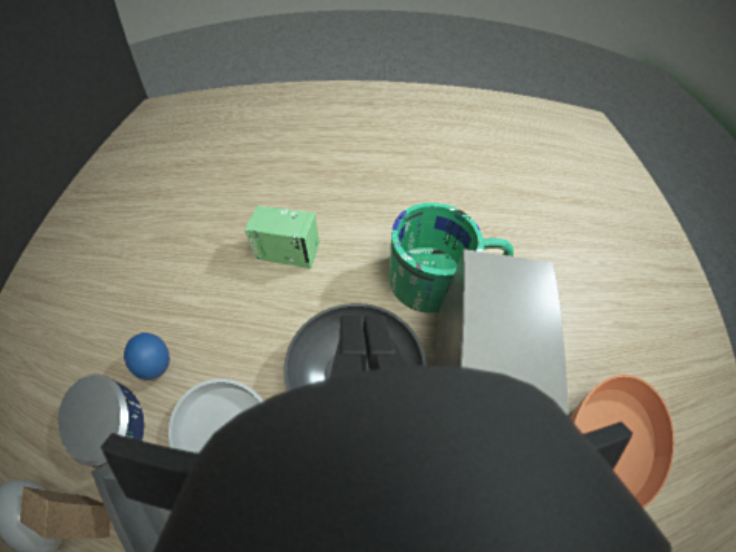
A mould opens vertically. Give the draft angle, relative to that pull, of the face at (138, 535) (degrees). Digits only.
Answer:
0
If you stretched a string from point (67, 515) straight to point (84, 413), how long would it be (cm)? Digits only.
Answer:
9.3
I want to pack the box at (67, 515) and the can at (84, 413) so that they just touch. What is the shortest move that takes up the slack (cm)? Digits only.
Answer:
3.2
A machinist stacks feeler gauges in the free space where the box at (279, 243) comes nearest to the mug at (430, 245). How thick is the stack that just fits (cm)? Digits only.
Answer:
7.4
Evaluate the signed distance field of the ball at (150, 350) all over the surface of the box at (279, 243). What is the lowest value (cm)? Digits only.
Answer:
12.4
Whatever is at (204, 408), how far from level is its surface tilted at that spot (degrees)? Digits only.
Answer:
0
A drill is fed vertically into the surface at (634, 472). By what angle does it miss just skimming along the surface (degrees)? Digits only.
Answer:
90
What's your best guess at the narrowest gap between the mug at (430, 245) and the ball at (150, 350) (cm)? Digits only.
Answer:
20.9
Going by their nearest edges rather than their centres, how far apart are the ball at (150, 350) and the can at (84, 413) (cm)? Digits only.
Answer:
1.6
